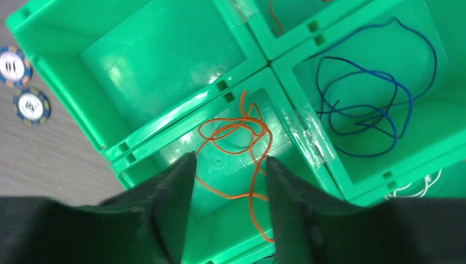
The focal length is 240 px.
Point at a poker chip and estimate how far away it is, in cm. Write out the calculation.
Position in the image: (15, 63)
Opposite edges: (16, 47), (16, 86)
Size in the image = 86 - 47 = 39 px
Real size ≈ 4.1 cm
Depth = focal length · real size / size in the image = 240 · 4.1 / 39 = 25.2 cm
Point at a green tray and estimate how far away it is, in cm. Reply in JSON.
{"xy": [136, 59], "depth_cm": 24.0}
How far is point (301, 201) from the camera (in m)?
0.076
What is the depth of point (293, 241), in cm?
7.9
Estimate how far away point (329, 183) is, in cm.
17.9
